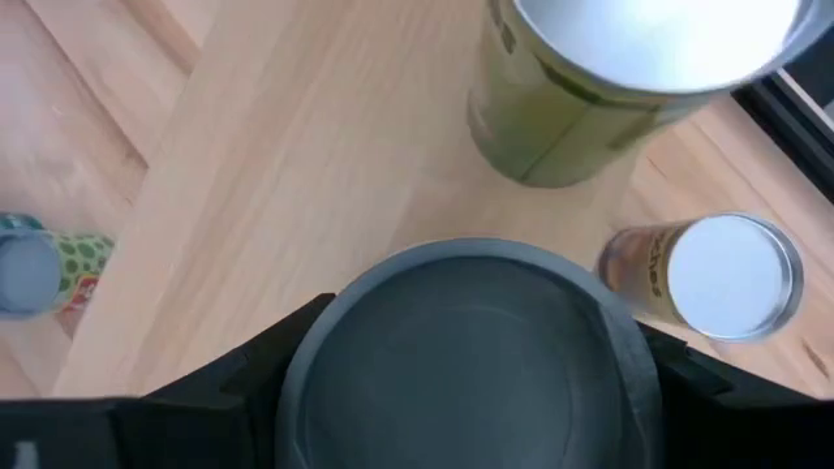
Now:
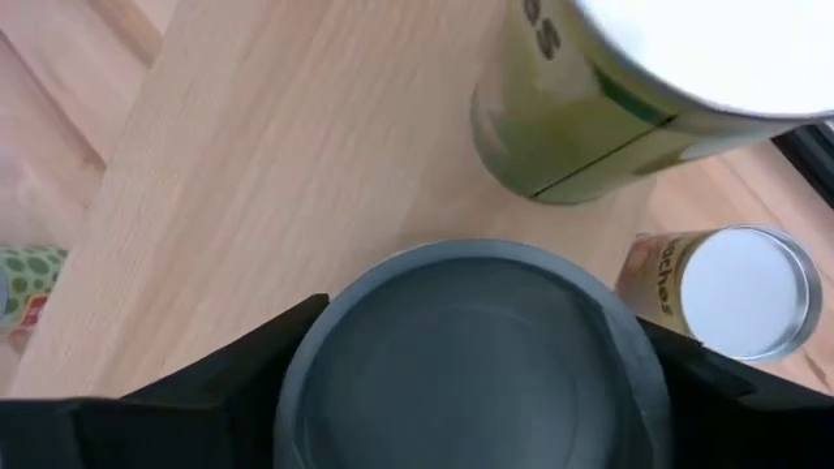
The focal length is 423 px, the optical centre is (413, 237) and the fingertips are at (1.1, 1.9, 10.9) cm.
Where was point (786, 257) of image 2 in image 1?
[769, 240]
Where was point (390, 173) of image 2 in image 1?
[396, 163]
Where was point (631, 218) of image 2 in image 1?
[613, 199]
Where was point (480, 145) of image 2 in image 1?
[475, 134]
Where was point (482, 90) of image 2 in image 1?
[475, 85]
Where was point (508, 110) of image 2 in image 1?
[491, 101]
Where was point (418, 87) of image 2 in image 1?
[422, 85]
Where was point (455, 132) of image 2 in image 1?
[454, 122]
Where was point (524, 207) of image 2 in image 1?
[515, 191]
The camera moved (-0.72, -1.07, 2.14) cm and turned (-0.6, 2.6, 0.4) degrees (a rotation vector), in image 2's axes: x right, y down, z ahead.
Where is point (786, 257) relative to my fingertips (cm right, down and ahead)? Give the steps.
Match in image 1: (769, 240)
Lens distortion: small
Without the rotation = (769, 240) rotated by (0.6, -2.6, -0.4) degrees = (737, 233)
Disparity in x = 737 - 786 = -49 px
Pixels from centre = 737 - 413 = 324 px
Depth = (focal length * move right - pixels from centre * move ahead) / disparity = (423 * (-0.72) - 324 * 2.14) / (-49) = (-304.56 - 693.36) / (-49) = -997.92 / (-49) = 20.4 cm
Right of the camera ≈ 18.3 cm
Down from the camera ≈ 1.0 cm
From the fingertips = (right, down, depth) - fingertips = (18.3, 1.0, 20.4) - (1.1, 1.9, 10.9) = (17.2, -0.9, 9.5) cm
Is that point where the fingertips would close? no
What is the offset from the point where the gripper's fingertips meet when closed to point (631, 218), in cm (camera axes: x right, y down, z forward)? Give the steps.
Match in image 1: (613, 199)
Lens distortion: small
Without the rotation = (613, 199) rotated by (0.6, -2.6, -0.4) degrees = (590, 194)
Disparity in x = 590 - 631 = -41 px
Pixels from centre = 590 - 413 = 177 px
Depth = (focal length * move right - pixels from centre * move ahead) / disparity = (423 * (-0.72) - 177 * 2.14) / (-41) = (-304.56 - 378.78) / (-41) = -683.34 / (-41) = 16.7 cm
Right of the camera = (x - centre x) * depth / focal length = (631 - 413) * 16.7 / 423 = 8.6 cm
Down from the camera = (y - centre y) * depth / focal length = (218 - 237) * 16.7 / 423 = -0.8 cm
From the fingertips = (right, down, depth) - fingertips = (8.6, -0.8, 16.7) - (1.1, 1.9, 10.9) = (7.5, -2.7, 5.8) cm
Is that point where the fingertips would close? no
